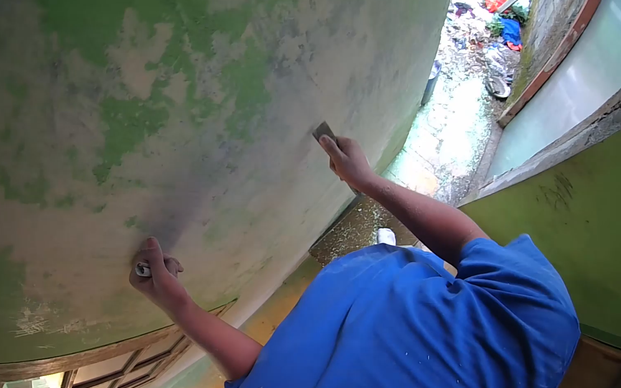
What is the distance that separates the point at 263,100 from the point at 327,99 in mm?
161

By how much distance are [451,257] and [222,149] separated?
1.274 ft

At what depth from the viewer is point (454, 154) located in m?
1.731

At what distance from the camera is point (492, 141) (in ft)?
5.354

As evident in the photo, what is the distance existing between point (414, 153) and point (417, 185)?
25.1cm

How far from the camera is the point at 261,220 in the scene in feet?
1.845

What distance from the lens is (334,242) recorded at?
56.35 inches

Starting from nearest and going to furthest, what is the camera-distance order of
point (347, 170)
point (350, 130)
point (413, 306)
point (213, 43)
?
point (213, 43) → point (413, 306) → point (347, 170) → point (350, 130)

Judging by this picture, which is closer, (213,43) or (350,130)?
(213,43)

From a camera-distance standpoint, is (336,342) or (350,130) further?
(350,130)

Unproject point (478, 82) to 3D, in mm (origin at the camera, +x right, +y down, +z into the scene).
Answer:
(1527, -981, 1729)

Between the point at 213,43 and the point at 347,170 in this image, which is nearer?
the point at 213,43

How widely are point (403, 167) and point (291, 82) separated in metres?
1.643

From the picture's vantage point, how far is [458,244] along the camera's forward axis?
1.163 feet

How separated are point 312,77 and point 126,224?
31.2cm

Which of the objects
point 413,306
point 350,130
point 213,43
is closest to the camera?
point 213,43

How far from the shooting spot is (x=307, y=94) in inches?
14.07

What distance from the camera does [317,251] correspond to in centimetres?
144.0

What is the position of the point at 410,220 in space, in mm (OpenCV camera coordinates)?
(174, 47, 415)

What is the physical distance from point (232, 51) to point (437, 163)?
1.847 meters

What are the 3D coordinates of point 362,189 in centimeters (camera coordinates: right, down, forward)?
(9.6, -0.9, 45.9)

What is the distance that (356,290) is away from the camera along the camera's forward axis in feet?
1.011

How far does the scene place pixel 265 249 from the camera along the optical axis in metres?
0.762
